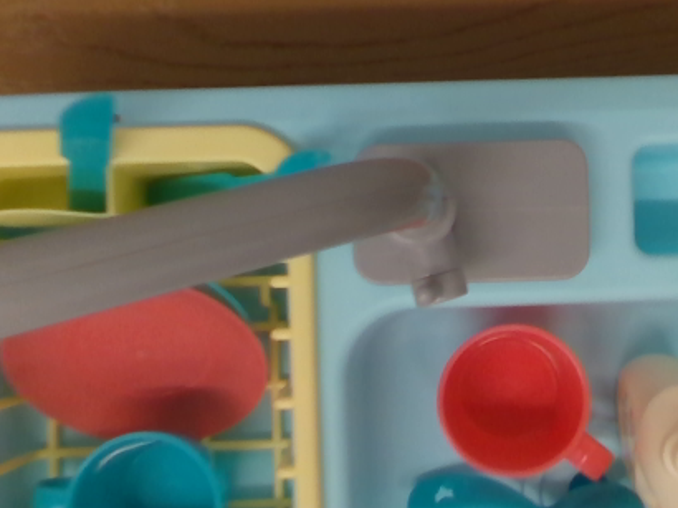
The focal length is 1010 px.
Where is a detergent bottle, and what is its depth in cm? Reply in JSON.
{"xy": [670, 437], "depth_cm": 34.3}
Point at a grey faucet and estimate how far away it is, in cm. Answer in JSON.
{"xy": [146, 254], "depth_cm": 18.6}
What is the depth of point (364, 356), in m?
0.400
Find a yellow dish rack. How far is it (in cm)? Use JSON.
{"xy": [295, 437], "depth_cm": 36.5}
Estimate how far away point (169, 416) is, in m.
0.417
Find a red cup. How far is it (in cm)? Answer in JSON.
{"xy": [518, 399], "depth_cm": 42.6}
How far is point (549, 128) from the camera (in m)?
0.363
